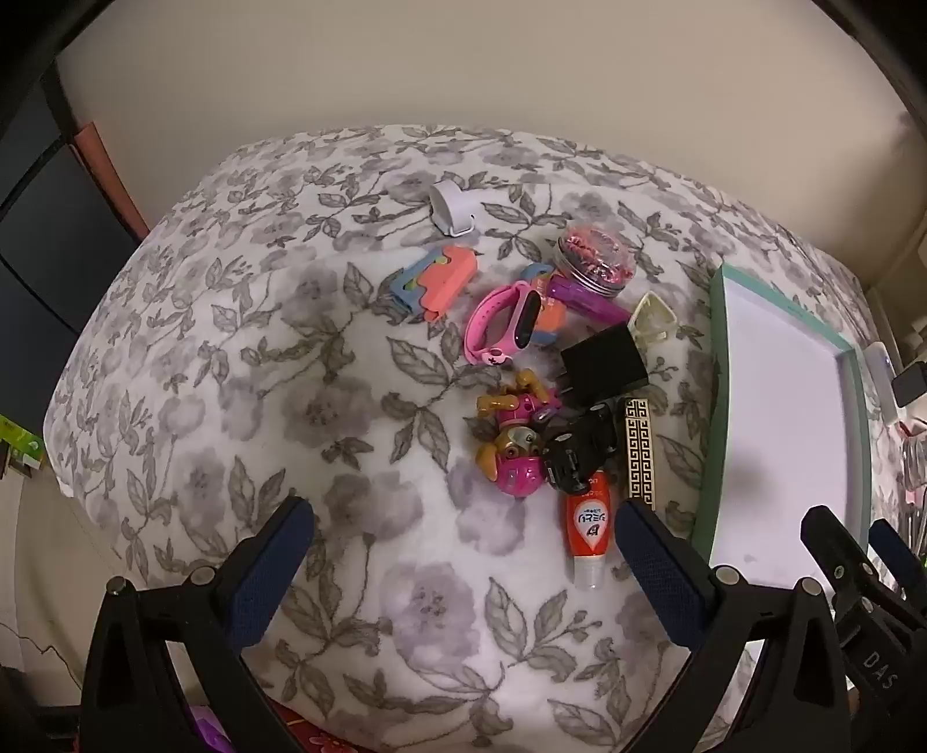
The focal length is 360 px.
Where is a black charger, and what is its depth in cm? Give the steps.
Pixel: (605, 361)
Edge pixels: (585, 339), (610, 398)
Size in the image = sqrt((610 - 585)**2 + (398 - 339)**2) = 64 px
True size ~ 4.2 cm
Depth = focal length * true size / size in the image = 360 * 4.2 / 64 = 23.6 cm
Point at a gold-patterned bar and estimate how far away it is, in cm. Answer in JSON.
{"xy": [638, 452], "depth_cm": 20.9}
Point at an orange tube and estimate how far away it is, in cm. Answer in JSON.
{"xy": [588, 522], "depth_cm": 19.0}
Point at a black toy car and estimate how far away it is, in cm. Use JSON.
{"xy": [579, 452], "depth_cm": 19.1}
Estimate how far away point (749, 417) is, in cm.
22.4
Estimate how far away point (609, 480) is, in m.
0.22
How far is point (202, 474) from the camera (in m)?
0.23
